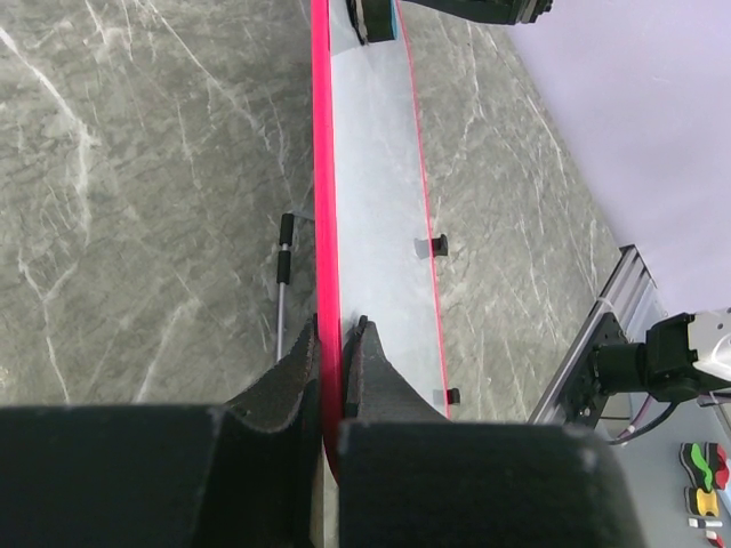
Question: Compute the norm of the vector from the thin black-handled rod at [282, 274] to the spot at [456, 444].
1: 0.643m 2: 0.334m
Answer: 2: 0.334m

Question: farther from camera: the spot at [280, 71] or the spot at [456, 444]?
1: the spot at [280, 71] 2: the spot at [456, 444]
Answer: 1: the spot at [280, 71]

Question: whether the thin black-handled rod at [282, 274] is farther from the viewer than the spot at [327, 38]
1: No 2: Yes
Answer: 2: Yes

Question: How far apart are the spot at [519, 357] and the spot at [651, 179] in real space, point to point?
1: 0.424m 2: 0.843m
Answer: 1: 0.424m

